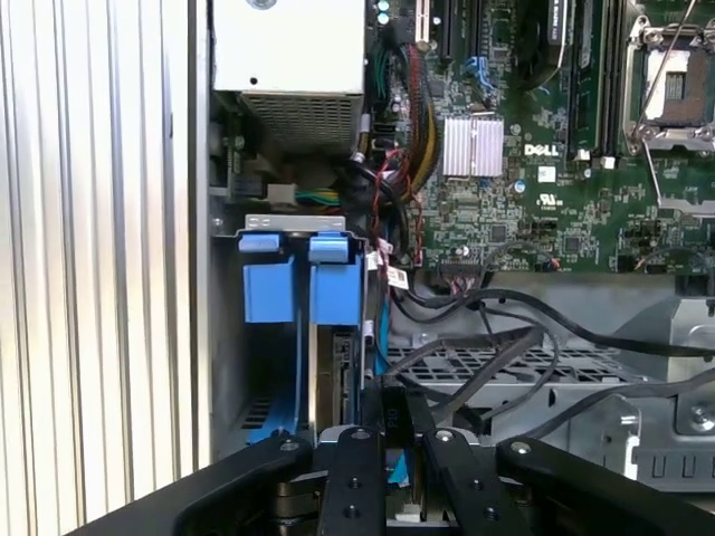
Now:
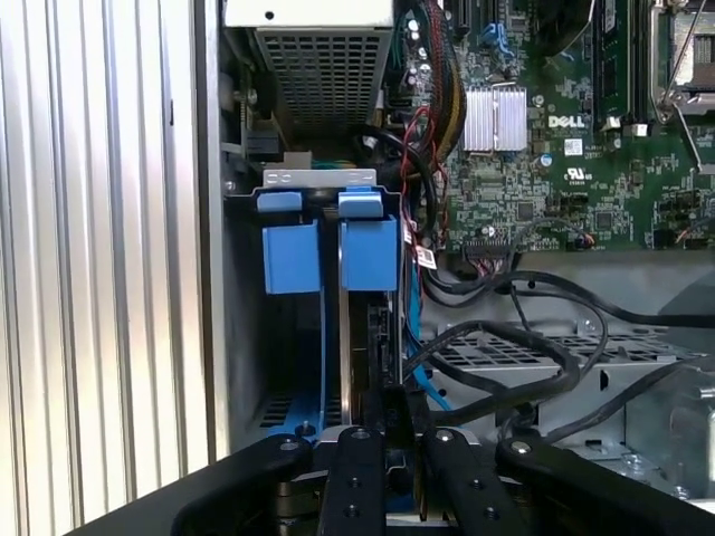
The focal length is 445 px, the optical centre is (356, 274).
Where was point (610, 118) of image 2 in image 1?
[581, 151]
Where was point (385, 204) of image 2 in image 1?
[351, 250]
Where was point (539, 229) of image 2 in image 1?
[510, 250]
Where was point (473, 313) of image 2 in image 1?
[445, 324]
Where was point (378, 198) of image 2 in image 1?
[345, 243]
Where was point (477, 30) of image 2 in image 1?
[461, 60]
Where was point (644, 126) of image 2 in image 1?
[611, 159]
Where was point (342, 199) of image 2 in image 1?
[313, 244]
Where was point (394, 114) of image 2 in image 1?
[378, 140]
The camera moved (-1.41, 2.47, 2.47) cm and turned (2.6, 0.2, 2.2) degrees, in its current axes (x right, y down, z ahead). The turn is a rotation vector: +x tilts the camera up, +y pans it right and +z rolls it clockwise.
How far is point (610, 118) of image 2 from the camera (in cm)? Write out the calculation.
Same point in image 1: (581, 151)
Lens distortion: small
Without the rotation = (581, 151) rotated by (-2.6, -0.2, -2.2) degrees = (572, 164)
Shift in y = 164 - 118 = 46 px
Pixels from centre = 164 - 274 = -110 px
Depth = (focal length * move down - pixels from centre * move ahead) / shift = (445 * 2.47 - (-110) * 2.47) / 46 = (1099.15 - (-271.7)) / 46 = 1370.85 / 46 = 29.8 cm
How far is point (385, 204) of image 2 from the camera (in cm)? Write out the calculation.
Same point in image 1: (351, 250)
Lens distortion: small
Without the rotation = (351, 250) rotated by (-2.6, -0.2, -2.2) degrees = (349, 270)
Shift in y = 270 - 204 = 66 px
Pixels from centre = 270 - 274 = -4 px
Depth = (focal length * move down - pixels from centre * move ahead) / shift = (445 * 2.47 - (-4) * 2.47) / 66 = (1099.15 - (-9.88)) / 66 = 1109.03 / 66 = 16.8 cm
